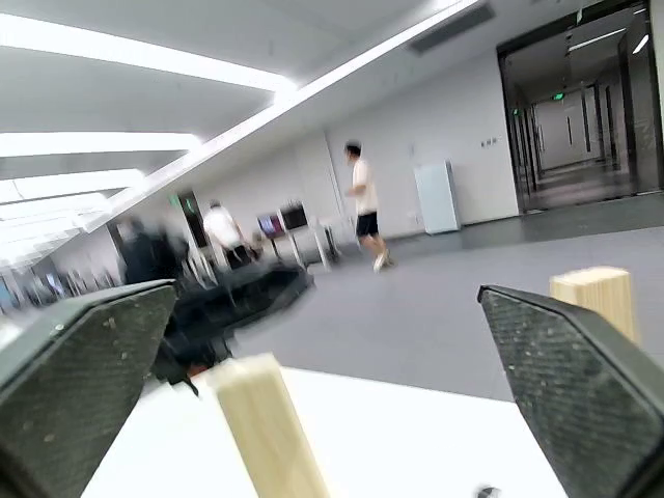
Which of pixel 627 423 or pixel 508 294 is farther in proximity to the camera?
pixel 508 294

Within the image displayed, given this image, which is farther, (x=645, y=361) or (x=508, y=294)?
(x=508, y=294)

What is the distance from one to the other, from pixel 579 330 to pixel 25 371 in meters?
0.110

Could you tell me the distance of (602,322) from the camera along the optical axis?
0.068 meters

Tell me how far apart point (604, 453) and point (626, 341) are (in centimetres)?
2.3

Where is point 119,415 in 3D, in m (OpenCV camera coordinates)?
(-0.053, 0.037, 0.079)

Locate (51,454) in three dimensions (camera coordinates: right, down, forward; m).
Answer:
(-0.056, 0.038, 0.062)

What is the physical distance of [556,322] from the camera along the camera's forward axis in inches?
2.79

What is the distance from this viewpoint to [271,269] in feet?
0.729

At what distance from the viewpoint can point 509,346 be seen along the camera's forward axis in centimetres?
8.7

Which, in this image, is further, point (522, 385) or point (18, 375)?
point (522, 385)

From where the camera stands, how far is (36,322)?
0.067 meters

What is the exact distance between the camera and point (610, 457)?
6.0 centimetres

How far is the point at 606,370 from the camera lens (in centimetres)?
6.0

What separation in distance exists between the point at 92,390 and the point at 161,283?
0.106 feet

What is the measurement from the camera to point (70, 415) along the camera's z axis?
0.217ft

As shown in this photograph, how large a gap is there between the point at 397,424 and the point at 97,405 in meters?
0.402

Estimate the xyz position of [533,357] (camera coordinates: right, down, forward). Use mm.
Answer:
(50, 22, 78)

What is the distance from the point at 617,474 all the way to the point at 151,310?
0.112 m

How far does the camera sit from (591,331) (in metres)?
0.065

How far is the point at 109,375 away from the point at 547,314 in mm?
104
